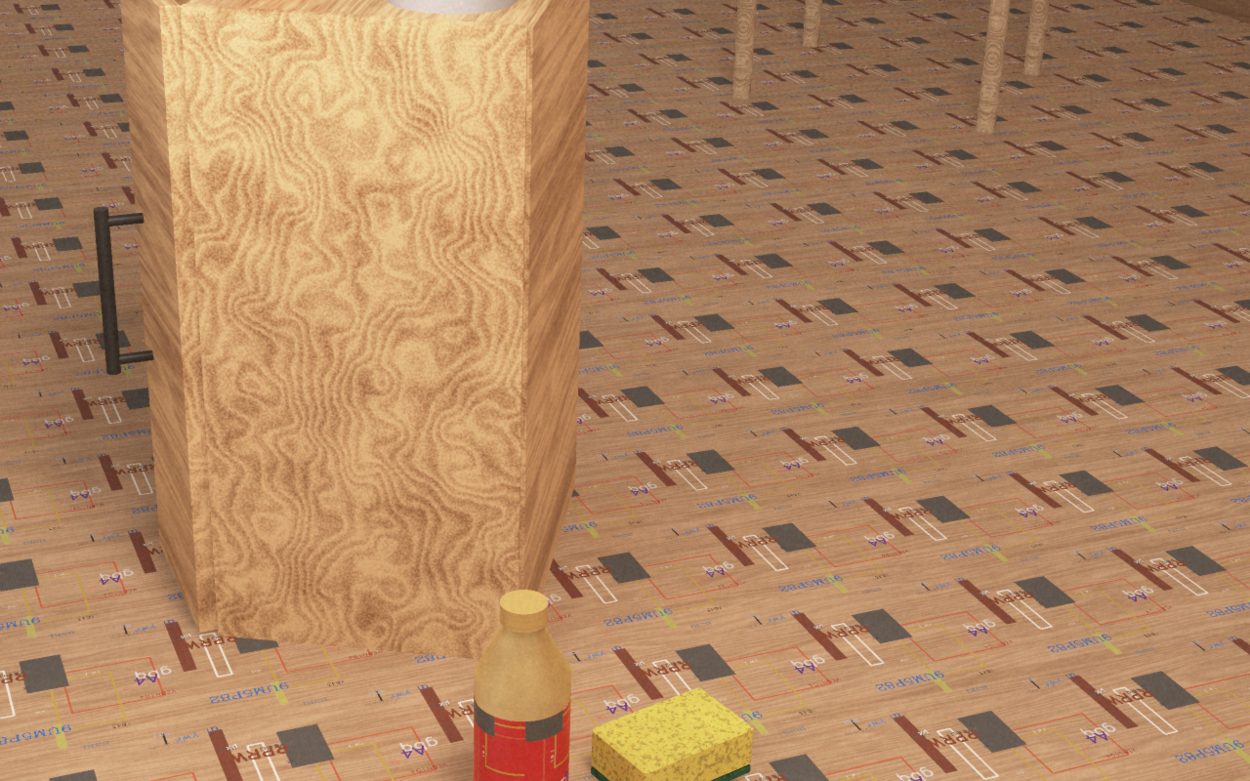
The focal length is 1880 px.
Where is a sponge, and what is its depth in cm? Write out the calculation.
Pixel: (674, 742)
Edge pixels: (592, 734), (752, 734)
Apparent size = 752 - 592 = 160 px
Actual size ≈ 10.9 cm
Distance = focal length × actual size / apparent size = 1880 × 10.9 / 160 = 128.1 cm
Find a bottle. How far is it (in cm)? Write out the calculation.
Pixel: (521, 697)
Edge pixels: (474, 685), (570, 685)
Apparent size = 570 - 474 = 96 px
Actual size ≈ 6.0 cm
Distance = focal length × actual size / apparent size = 1880 × 6.0 / 96 = 117.5 cm
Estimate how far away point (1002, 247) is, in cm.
230.7
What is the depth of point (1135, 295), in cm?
217.2
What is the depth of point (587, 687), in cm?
138.1
